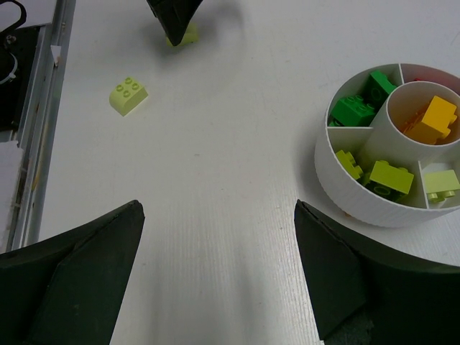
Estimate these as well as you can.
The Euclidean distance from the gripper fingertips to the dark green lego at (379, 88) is 21.9 cm.
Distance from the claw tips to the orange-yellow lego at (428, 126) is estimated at 18.7 cm.
